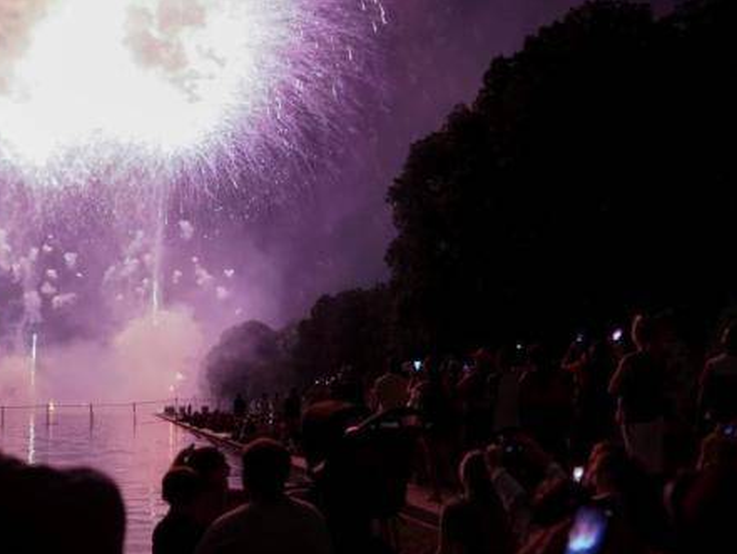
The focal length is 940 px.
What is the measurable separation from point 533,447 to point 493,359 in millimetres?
9963

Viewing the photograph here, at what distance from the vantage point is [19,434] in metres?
44.3

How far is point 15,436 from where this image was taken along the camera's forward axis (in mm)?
42749

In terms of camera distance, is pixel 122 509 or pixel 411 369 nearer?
pixel 122 509

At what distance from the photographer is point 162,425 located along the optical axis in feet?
194

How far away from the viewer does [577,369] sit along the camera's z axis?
461 inches

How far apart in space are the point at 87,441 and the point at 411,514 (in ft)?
91.2

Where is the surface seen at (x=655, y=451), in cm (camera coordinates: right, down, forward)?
(266, 161, 880)

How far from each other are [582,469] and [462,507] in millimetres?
826

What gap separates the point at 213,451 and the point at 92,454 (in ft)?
75.3

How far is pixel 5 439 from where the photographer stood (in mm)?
39665

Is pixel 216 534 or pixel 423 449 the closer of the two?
pixel 216 534

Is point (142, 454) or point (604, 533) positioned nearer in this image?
point (604, 533)

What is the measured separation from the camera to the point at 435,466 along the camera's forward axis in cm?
1353

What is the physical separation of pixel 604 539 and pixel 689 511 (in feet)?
0.92

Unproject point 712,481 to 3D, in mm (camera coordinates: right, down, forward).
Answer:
(1082, 644, 3000)

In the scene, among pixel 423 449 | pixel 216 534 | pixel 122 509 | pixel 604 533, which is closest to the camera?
pixel 122 509

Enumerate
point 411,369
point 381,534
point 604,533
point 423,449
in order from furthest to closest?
point 411,369, point 423,449, point 381,534, point 604,533

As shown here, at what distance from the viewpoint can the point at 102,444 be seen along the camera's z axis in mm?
34839

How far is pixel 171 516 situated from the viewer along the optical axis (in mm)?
6761

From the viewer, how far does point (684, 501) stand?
10.0 feet

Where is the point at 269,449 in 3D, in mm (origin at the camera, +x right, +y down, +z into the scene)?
(-556, 973, 5269)

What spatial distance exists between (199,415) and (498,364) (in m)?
43.5
